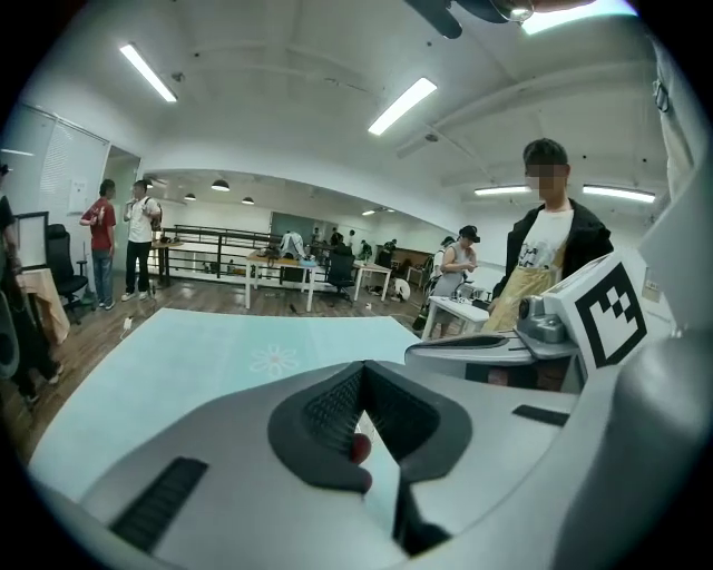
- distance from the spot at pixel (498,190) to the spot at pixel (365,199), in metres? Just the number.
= 2.568
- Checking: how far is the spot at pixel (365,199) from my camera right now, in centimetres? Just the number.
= 315.5
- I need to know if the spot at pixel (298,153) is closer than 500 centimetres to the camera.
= yes
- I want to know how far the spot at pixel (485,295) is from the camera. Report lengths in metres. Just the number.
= 3.889
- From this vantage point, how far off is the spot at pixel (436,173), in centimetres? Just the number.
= 348.1
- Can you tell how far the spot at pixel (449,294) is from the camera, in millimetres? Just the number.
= 1771
